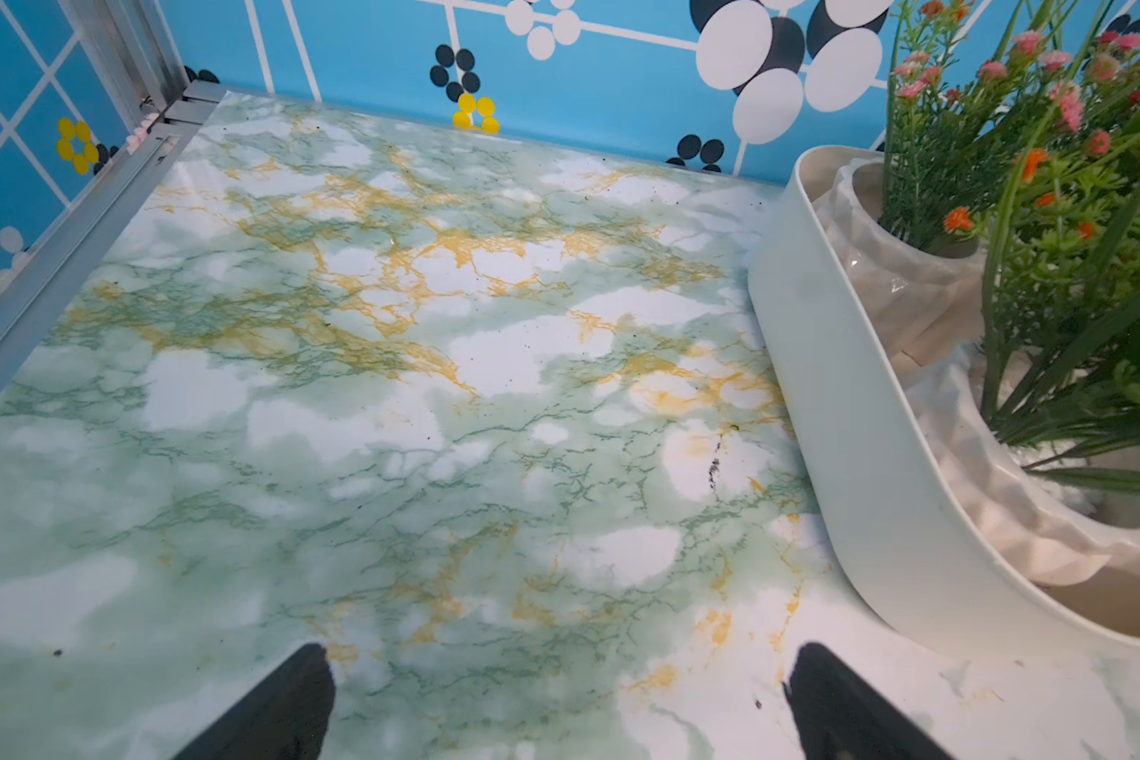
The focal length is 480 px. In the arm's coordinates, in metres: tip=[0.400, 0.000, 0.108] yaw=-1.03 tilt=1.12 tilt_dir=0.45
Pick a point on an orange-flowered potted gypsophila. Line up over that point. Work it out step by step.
Orange-flowered potted gypsophila: pixel (1061, 417)
Where the gripper would land: (505, 718)
Gap right in the image ≈ 0.181 m
Gap up in the image ≈ 0.079 m
Image right, in the arm's axes = (cos(yaw), sin(yaw)) = (cos(-1.03), sin(-1.03)) = (0.515, -0.857)
Image up, in the arm's axes = (-sin(yaw), cos(yaw)) = (0.857, 0.515)
Move = gap right · image right + gap up · image up = 0.181 · (0.515, -0.857) + 0.079 · (0.857, 0.515) = (0.161, -0.114) m
New position = tip + move = (0.400, 0.000) + (0.161, -0.114) = (0.561, -0.114) m
Distance to move = √(0.161² + (-0.114)²) = 0.197 m
Lined up already (within 0.02 m)? 0.197 ≥ 0.02, so no
